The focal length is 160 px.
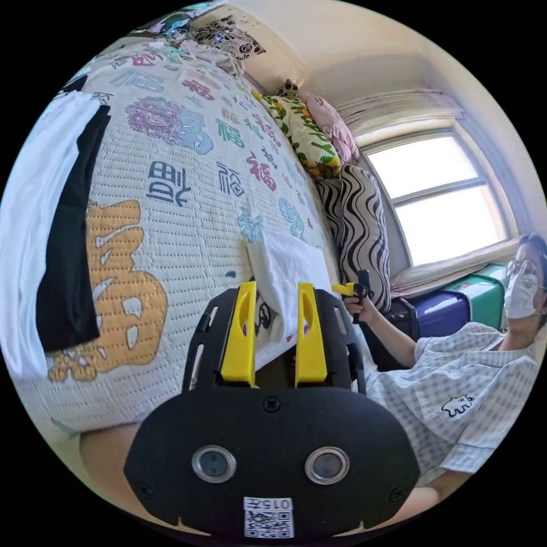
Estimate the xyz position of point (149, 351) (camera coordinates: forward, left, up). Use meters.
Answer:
(0.103, 0.108, -0.062)

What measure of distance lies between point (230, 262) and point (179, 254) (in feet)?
0.24

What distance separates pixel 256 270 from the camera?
24.3cm

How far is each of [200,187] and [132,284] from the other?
6.34 inches

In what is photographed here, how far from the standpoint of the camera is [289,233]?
1.280ft

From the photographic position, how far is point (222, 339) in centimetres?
7.6

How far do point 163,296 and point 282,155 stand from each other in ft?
2.31

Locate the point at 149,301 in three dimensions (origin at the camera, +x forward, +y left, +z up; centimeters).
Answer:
(11.8, 11.5, -1.9)

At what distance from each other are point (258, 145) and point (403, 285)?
118.4 centimetres

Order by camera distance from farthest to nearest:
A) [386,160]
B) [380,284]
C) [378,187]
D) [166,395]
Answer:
1. [386,160]
2. [378,187]
3. [380,284]
4. [166,395]

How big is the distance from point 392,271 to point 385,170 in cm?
109.4

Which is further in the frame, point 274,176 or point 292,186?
point 292,186

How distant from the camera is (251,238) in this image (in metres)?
0.26

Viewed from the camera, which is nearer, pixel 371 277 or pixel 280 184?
pixel 280 184

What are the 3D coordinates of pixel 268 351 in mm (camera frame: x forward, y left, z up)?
(230, 10, -110)

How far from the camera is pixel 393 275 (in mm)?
1062

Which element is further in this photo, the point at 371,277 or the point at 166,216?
the point at 371,277

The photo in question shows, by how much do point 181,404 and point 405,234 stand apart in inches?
67.18

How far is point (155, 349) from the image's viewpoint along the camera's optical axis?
0.357 ft

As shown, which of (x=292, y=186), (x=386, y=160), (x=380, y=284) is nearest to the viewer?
(x=292, y=186)

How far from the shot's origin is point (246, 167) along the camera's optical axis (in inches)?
11.84

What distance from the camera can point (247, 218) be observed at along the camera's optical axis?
0.872ft

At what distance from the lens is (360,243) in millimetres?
758
